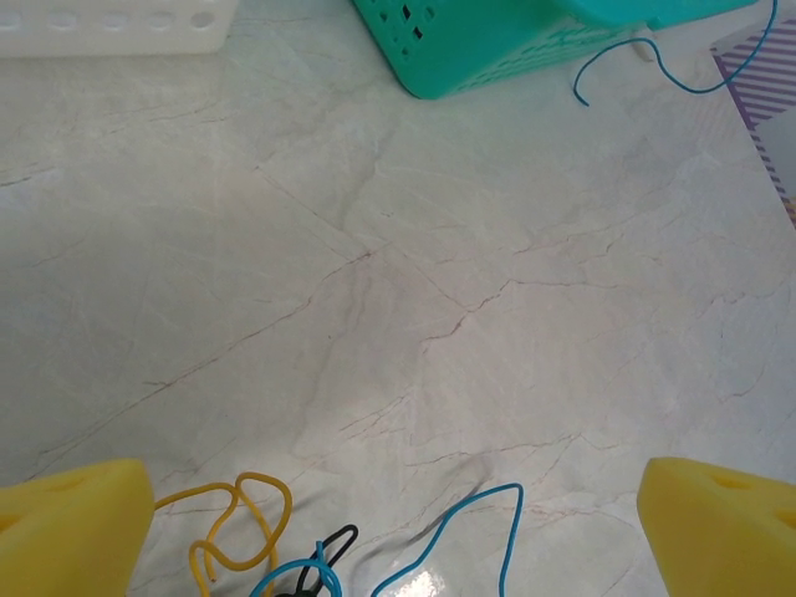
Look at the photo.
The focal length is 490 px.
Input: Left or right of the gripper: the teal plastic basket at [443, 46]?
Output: Hmm, right.
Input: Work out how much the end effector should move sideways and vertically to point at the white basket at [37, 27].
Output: 4.3 inches left and 3.2 inches up, then it's aligned.
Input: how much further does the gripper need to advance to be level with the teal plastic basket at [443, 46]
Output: About 6.7 inches along the axis.
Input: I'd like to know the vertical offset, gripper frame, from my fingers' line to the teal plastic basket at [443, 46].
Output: Jog 3.1 inches up.
